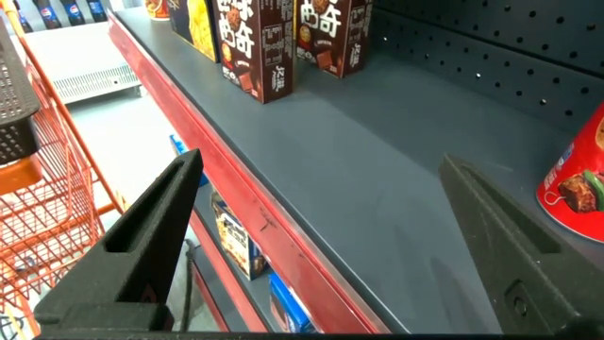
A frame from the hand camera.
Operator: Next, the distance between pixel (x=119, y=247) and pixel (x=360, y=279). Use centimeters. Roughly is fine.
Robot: 17 centimeters
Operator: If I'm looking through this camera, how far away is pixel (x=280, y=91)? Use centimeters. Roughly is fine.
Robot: 38 centimeters
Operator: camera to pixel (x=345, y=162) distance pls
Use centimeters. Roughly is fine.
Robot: 30 centimeters
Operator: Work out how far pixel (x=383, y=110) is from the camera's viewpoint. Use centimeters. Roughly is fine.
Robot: 37 centimeters
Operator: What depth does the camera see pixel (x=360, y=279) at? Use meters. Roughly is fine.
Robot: 0.22 meters
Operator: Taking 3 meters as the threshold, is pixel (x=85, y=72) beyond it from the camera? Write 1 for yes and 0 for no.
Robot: 0
